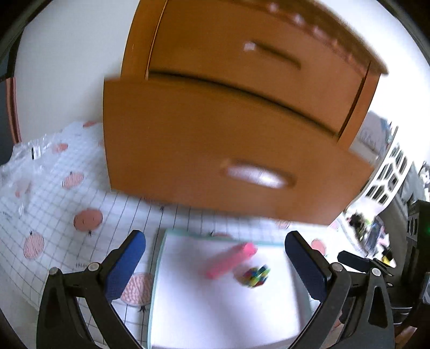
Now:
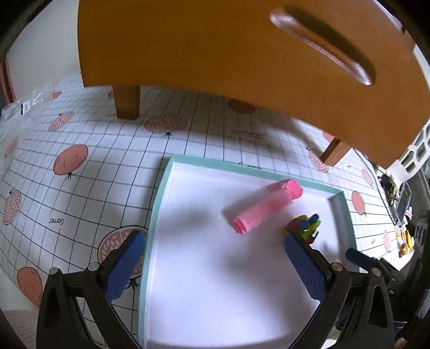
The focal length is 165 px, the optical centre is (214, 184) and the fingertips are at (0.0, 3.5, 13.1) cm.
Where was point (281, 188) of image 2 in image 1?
[240, 248]
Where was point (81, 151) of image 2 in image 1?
[96, 215]
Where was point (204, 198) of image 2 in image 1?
[187, 256]
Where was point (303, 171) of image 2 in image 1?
[264, 232]
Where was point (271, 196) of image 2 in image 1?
[232, 255]
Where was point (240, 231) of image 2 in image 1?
[211, 278]
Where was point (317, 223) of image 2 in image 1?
[267, 271]
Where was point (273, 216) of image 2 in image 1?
[235, 267]
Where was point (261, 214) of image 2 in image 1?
[224, 268]
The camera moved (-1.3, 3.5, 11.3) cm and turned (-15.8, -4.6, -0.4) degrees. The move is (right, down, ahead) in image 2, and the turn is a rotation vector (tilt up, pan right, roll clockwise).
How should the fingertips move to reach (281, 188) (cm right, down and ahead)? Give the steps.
In image 1: (240, 248)
Lens distortion: small
Without the rotation = (240, 248) rotated by (15.8, 4.6, 0.4) degrees = (251, 200)
Parallax in x = 251 - 281 = -30 px
Pixels from centre = 251 - 214 = 37 px
Depth = (focal length · move right - pixels from centre · move ahead) / parallax = (165 · (-1.3) - 37 · 11.3) / (-30) = (-214.5 - 418.1) / (-30) = -632.6 / (-30) = 21.1 cm
Right of the camera ≈ 9.1 cm
Down from the camera ≈ 0.4 cm
Offset = (right, down, depth) - fingertips = (9.1, 0.4, 21.1) - (0.0, 3.5, 13.1) = (9.1, -3.1, 8.0) cm
Between the fingers? no
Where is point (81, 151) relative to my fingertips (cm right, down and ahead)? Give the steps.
In image 1: (96, 215)
Lens distortion: too large to triangulate
Estimated depth ≈ 20.0 cm
Right of the camera ≈ -21.7 cm
Down from the camera ≈ -5.5 cm
Offset = (right, down, depth) - fingertips = (-21.7, -5.5, 20.0) - (0.0, 3.5, 13.1) = (-21.7, -9.0, 6.9) cm
Between the fingers? no
